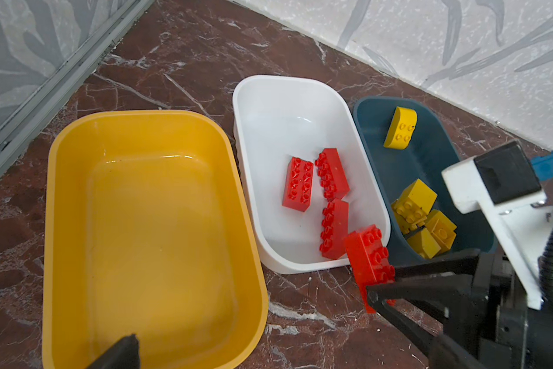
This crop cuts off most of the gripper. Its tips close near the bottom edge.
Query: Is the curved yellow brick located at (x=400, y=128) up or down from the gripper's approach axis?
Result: down
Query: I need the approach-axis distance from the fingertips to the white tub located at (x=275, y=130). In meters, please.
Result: 0.363
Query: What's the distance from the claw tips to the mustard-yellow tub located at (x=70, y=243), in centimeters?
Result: 25.2
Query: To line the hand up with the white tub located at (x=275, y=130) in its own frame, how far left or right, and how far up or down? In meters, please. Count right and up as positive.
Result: [-0.007, -0.038]
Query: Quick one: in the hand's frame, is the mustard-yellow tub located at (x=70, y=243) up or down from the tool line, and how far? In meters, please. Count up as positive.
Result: -0.071
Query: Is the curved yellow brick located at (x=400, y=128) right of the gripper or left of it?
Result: right
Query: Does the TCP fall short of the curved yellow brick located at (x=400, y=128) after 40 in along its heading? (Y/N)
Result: N
